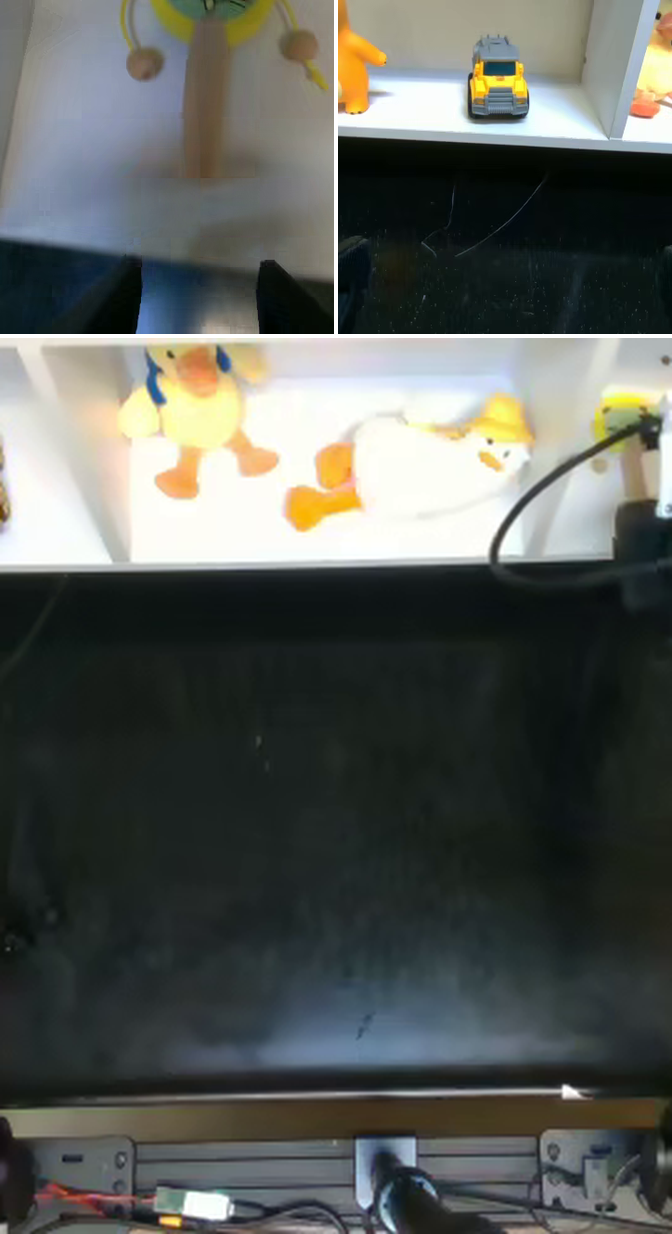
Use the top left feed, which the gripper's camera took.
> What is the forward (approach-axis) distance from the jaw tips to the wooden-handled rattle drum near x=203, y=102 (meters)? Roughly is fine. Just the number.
0.04
